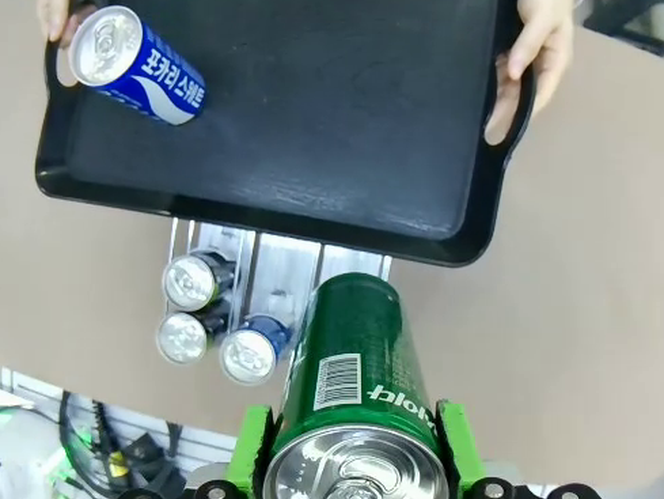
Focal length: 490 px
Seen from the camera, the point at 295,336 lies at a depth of 0.552m.
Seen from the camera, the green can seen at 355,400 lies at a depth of 0.129m.
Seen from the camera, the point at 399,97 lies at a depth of 0.384m.
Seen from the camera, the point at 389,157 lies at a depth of 0.387m.
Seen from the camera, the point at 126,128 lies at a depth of 0.403m.
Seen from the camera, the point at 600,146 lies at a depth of 0.541m.
